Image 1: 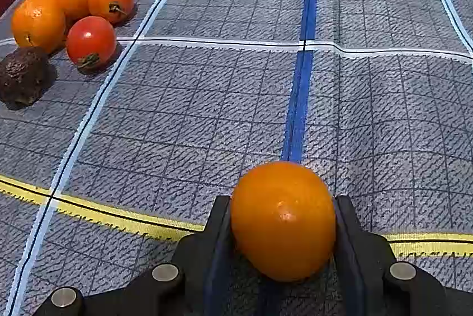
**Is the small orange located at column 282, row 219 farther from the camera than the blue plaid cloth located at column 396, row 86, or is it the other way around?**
the blue plaid cloth

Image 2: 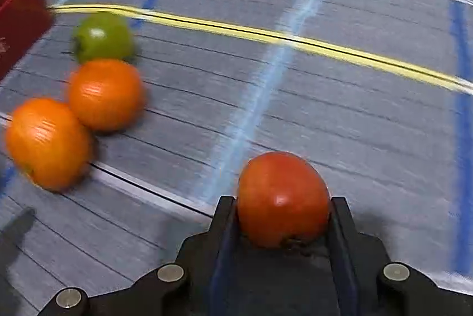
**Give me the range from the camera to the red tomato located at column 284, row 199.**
10.1 centimeters

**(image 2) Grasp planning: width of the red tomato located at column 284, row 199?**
2.9 centimeters

